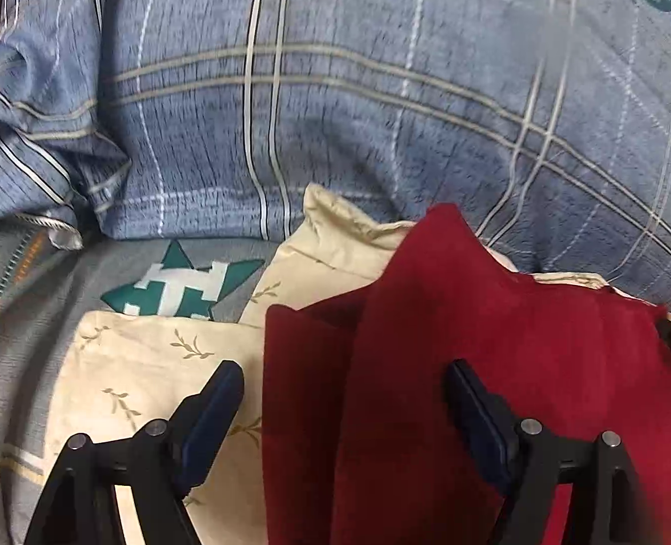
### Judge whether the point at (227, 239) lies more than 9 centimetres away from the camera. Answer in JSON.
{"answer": true}

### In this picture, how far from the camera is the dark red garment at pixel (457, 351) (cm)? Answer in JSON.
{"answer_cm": 11.3}

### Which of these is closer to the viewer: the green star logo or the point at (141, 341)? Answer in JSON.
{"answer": "point at (141, 341)"}

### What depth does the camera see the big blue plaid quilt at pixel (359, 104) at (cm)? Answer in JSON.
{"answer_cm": 12.9}

